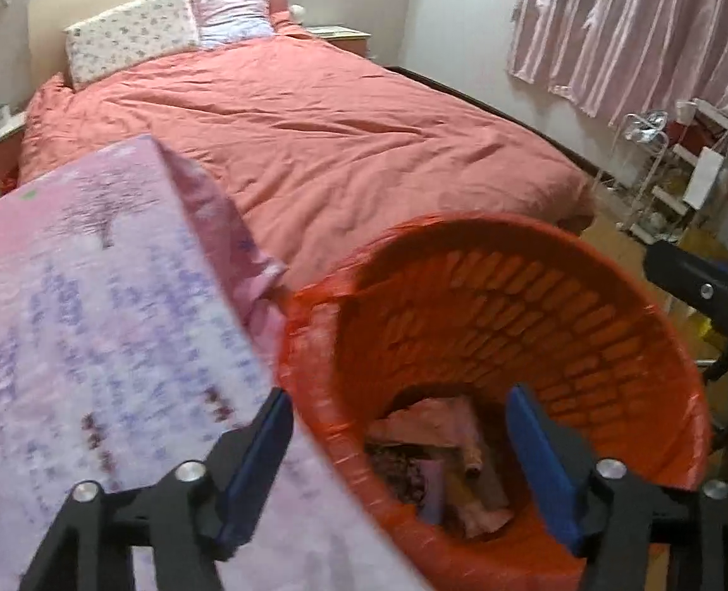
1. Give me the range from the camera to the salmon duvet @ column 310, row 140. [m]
It's about 0.892 m away.
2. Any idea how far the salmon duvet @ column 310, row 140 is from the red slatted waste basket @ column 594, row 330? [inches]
Looks like 31.3 in.
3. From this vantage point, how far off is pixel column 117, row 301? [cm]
It's 19.8 cm away.
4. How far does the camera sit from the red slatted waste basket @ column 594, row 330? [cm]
Close to 29.8 cm.
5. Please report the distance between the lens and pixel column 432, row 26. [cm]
Its depth is about 236.6 cm.
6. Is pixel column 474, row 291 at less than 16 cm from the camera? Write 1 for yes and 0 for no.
0
